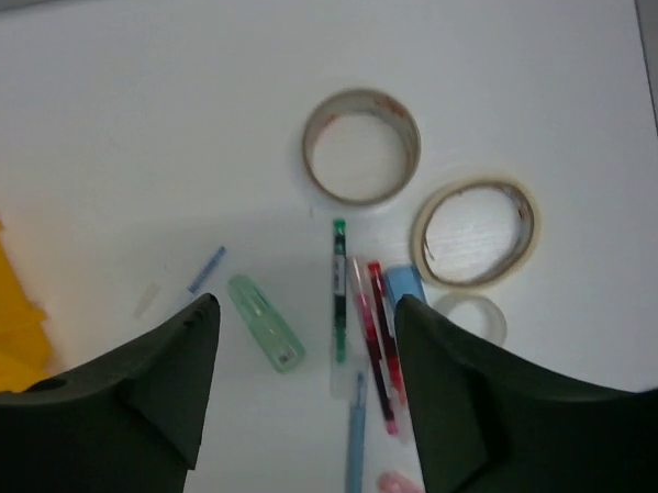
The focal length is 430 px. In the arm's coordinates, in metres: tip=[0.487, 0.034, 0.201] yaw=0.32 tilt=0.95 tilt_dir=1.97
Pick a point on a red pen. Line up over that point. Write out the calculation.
Red pen: pixel (376, 271)
Where the gripper would land: (339, 291)
Error right in the image ≈ 0.030 m
Error up in the image ≈ 0.014 m
Image right, in the arm's axes = (cos(yaw), sin(yaw)) = (cos(0.32), sin(0.32)) = (0.949, 0.315)
Image up, in the arm's axes = (-sin(yaw), cos(yaw)) = (-0.315, 0.949)
Move = error right × image right + error up × image up = 0.030 × (0.949, 0.315) + 0.014 × (-0.315, 0.949) = (0.024, 0.023) m
Goal = tip + move = (0.487, 0.034) + (0.024, 0.023) = (0.511, 0.057) m
Distance to move = √(0.024² + 0.023²) = 0.033 m
Lined up already (within 0.02 m)? 0.033 ≥ 0.02, so no
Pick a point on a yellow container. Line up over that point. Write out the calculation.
Yellow container: pixel (2, 347)
Where the gripper would land: (339, 291)
Error right in the image ≈ -0.243 m
Error up in the image ≈ -0.038 m
Image right, in the arm's axes = (cos(yaw), sin(yaw)) = (cos(0.32), sin(0.32)) = (0.949, 0.315)
Image up, in the arm's axes = (-sin(yaw), cos(yaw)) = (-0.315, 0.949)
Move = error right × image right + error up × image up = -0.243 × (0.949, 0.315) + (-0.038) × (-0.315, 0.949) = (-0.219, -0.113) m
Goal = tip + move = (0.487, 0.034) + (-0.219, -0.113) = (0.268, -0.079) m
Distance to move = √((-0.219)² + (-0.113)²) = 0.246 m
Lined up already (within 0.02 m)? 0.246 ≥ 0.02, so no
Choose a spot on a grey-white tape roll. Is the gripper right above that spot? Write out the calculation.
Grey-white tape roll: pixel (376, 103)
Where the gripper would land: (339, 291)
Error right in the image ≈ 0.033 m
Error up in the image ≈ 0.140 m
Image right, in the arm's axes = (cos(yaw), sin(yaw)) = (cos(0.32), sin(0.32)) = (0.949, 0.315)
Image up, in the arm's axes = (-sin(yaw), cos(yaw)) = (-0.315, 0.949)
Move = error right × image right + error up × image up = 0.033 × (0.949, 0.315) + 0.140 × (-0.315, 0.949) = (-0.013, 0.143) m
Goal = tip + move = (0.487, 0.034) + (-0.013, 0.143) = (0.474, 0.177) m
Distance to move = √((-0.013)² + 0.143²) = 0.144 m
Lined up (within 0.02 m)? 0.144 ≥ 0.02, so no
